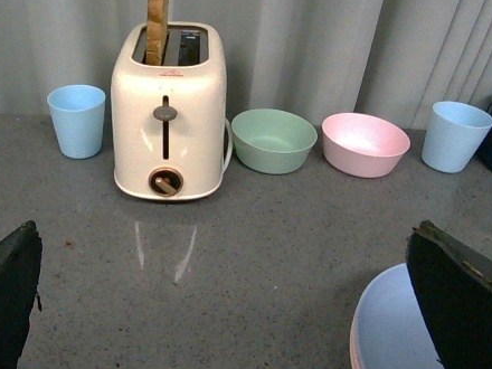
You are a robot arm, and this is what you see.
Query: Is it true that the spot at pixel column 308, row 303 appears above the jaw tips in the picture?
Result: no
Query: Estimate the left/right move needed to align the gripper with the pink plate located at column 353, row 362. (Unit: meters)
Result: right: 0.121 m
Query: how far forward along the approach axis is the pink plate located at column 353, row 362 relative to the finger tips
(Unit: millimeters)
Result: 130 mm
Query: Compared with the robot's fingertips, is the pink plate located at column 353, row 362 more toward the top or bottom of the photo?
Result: bottom
